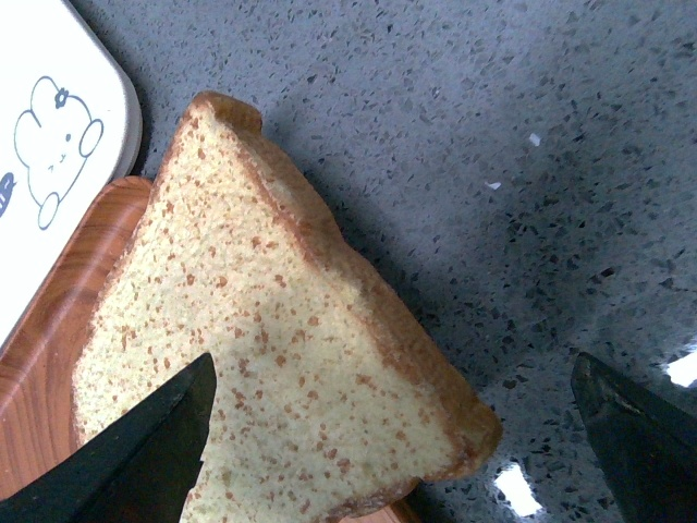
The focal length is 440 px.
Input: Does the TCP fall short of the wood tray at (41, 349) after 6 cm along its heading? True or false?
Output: True
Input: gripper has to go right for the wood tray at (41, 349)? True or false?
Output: False
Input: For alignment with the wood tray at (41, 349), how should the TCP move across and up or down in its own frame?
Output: 15.8 cm left / 7.1 cm down
